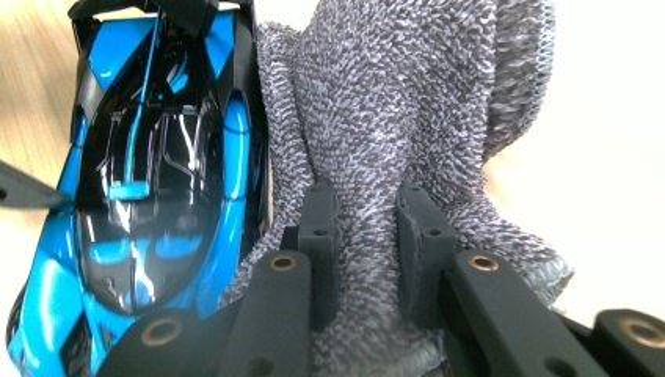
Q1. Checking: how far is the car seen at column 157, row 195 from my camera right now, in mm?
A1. 96 mm.

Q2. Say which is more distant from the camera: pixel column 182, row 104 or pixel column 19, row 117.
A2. Pixel column 19, row 117.

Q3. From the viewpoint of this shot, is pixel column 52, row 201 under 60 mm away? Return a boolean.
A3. False

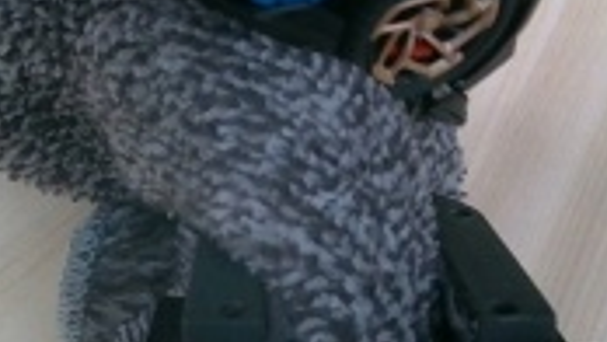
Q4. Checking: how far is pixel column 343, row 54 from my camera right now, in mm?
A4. 80 mm.

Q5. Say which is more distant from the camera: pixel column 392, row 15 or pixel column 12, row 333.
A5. Pixel column 12, row 333.

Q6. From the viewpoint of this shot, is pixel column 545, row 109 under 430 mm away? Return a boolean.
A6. True

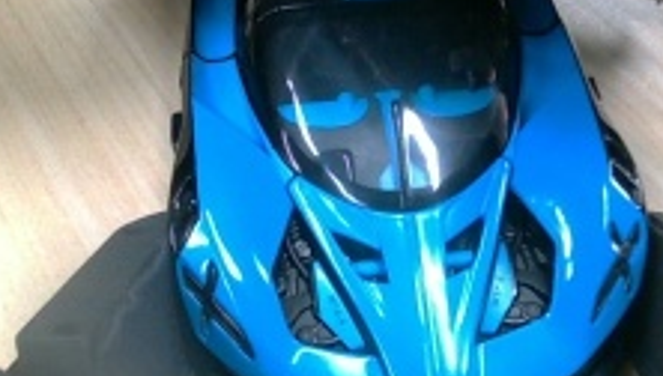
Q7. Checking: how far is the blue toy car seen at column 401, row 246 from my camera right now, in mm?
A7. 87 mm.

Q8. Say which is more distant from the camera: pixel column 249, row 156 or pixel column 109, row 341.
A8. Pixel column 249, row 156.

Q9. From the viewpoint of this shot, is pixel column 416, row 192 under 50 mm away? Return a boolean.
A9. False

